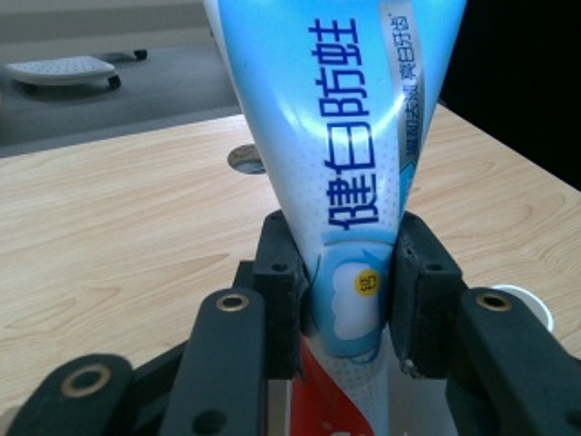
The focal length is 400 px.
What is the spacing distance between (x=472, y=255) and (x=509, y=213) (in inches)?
2.71

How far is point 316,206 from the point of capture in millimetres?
86

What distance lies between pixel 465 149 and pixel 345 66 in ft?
1.150

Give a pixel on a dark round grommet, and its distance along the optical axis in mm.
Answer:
(246, 158), 365 mm

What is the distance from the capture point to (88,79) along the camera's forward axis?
67.38 inches

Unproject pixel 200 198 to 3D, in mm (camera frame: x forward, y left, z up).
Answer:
(320, 72, 15)

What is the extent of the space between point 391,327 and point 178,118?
5.513ft

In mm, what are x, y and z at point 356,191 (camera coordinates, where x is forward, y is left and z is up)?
(86, -14, 6)

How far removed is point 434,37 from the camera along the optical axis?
3.49 inches

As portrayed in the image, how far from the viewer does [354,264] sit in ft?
0.285

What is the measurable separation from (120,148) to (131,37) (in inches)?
44.74

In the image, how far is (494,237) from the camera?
0.298 m

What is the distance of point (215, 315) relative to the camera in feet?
0.227

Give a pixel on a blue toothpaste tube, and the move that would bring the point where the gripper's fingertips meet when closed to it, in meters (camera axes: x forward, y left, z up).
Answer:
(342, 137), offset (-0.028, 0.001, 0.025)

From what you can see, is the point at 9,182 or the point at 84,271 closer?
the point at 84,271

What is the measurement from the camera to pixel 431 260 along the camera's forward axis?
0.261ft

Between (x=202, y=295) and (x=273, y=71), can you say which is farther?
(x=202, y=295)

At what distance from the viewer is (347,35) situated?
8.6cm

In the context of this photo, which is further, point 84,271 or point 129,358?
point 84,271
